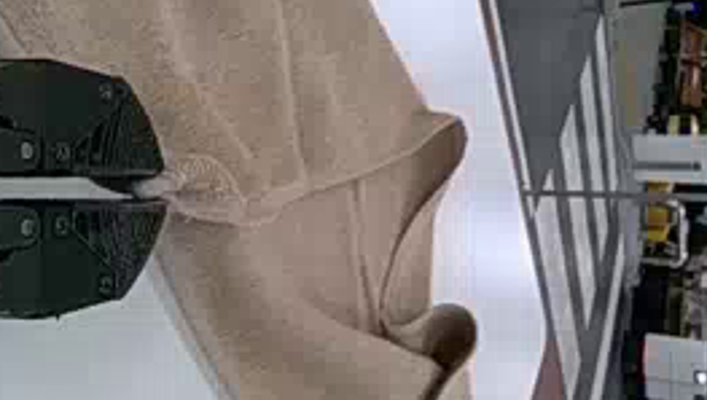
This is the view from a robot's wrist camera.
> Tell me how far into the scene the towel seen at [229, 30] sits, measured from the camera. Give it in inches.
12.1 inches
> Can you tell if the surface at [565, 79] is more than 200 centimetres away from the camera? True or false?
true
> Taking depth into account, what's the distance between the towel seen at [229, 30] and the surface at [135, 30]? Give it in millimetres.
53 millimetres
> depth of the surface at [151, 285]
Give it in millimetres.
296 millimetres
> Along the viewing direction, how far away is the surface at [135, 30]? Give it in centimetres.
27.0 centimetres
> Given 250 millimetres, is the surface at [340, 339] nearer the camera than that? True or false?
false
